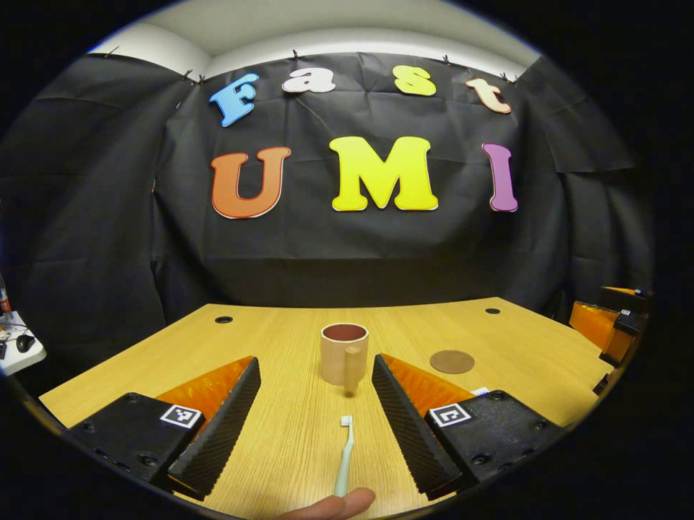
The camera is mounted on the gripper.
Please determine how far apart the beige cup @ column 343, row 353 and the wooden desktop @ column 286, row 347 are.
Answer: 18.3 cm
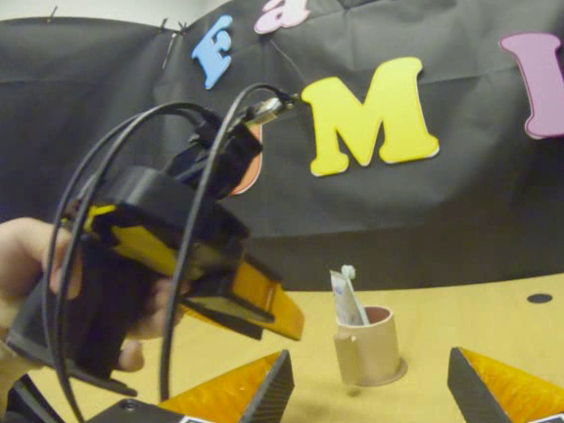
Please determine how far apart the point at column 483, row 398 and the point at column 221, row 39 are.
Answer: 136.4 cm
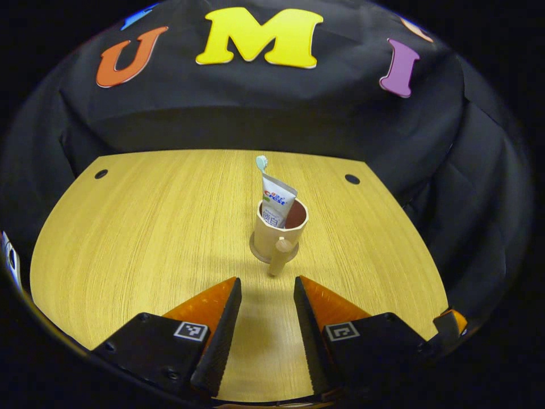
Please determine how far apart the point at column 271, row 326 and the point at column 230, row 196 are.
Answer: 32.0 cm
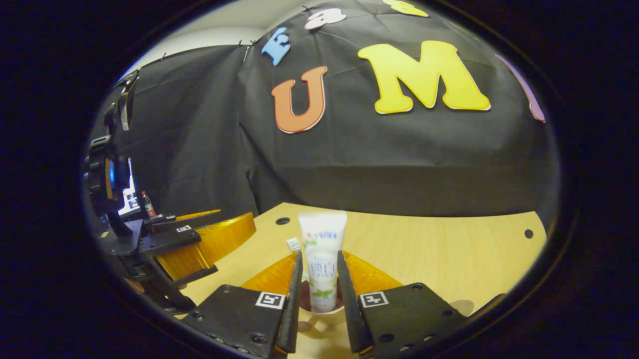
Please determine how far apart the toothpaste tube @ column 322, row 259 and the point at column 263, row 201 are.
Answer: 75.8 cm
